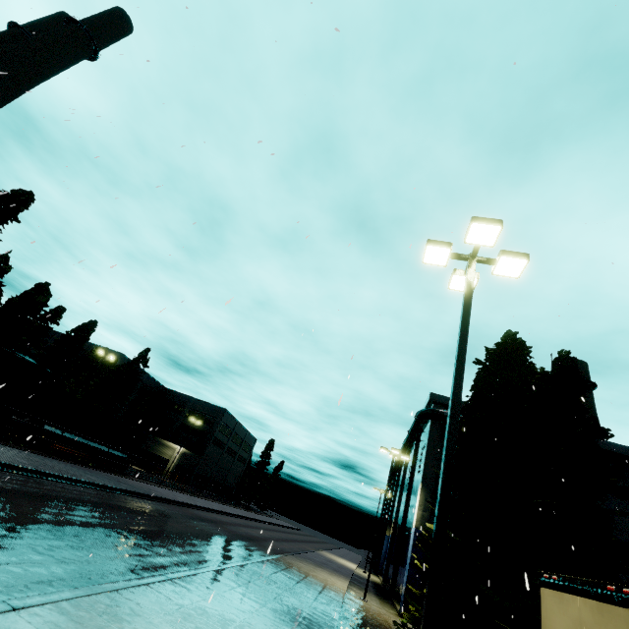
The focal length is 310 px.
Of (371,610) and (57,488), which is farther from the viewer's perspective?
(371,610)

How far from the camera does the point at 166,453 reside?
54.4 metres

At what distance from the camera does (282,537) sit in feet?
141

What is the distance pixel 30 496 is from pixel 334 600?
15079 millimetres

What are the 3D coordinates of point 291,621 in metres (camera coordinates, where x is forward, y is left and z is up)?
(10.47, 0.77, -10.22)

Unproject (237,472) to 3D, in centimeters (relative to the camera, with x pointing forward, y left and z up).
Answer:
(7875, 1932, -3950)

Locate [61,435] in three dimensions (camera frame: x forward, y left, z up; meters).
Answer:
(24.91, 20.04, -9.61)

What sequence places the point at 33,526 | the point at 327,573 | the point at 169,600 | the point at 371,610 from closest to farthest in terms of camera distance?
the point at 169,600, the point at 33,526, the point at 371,610, the point at 327,573

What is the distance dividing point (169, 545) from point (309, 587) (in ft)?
26.3

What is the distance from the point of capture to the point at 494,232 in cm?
739

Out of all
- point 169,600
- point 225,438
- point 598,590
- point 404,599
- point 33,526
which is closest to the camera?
point 598,590

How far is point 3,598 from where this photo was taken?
5.94 meters

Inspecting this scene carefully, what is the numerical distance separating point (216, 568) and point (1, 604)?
9486 millimetres

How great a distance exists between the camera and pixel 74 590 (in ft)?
21.6

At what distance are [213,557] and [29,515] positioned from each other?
28.7 feet

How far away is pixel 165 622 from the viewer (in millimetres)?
6938

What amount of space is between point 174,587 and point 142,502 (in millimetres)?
16909

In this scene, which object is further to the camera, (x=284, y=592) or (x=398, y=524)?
(x=398, y=524)

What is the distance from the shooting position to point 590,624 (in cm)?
375

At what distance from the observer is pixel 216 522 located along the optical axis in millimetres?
29312

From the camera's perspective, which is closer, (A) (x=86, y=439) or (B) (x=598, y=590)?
(B) (x=598, y=590)

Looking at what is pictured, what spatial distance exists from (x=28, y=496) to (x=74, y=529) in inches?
130

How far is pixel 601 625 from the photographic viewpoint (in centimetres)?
358
